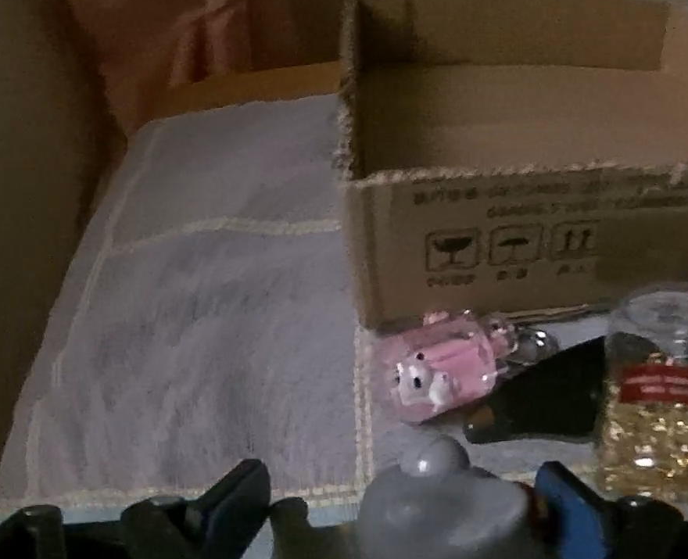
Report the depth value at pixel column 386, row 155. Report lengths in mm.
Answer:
317
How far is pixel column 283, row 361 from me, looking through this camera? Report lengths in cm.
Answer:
24.1
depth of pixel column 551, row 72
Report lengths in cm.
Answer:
39.7
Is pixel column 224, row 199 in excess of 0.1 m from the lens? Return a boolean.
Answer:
true
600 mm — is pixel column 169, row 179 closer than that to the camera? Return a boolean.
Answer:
true
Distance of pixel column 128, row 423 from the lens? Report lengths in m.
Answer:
0.224
